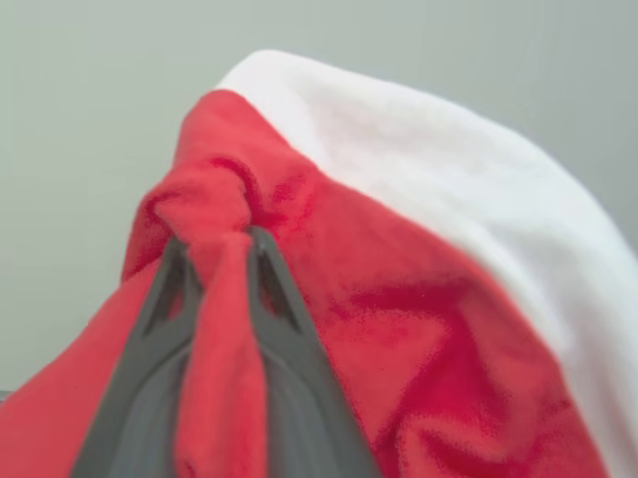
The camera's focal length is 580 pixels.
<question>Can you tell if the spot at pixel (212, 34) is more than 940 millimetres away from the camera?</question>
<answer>No</answer>
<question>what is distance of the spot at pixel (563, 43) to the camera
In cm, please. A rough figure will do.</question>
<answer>Around 44 centimetres.</answer>
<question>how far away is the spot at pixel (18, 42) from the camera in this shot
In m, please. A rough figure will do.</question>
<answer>It's about 0.45 metres away.</answer>
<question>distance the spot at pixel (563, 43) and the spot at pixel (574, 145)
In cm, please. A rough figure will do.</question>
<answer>Looks like 9 centimetres.</answer>
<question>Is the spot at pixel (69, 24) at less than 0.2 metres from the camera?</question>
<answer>No</answer>
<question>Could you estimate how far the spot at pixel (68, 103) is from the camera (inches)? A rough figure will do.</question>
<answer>About 19 inches.</answer>
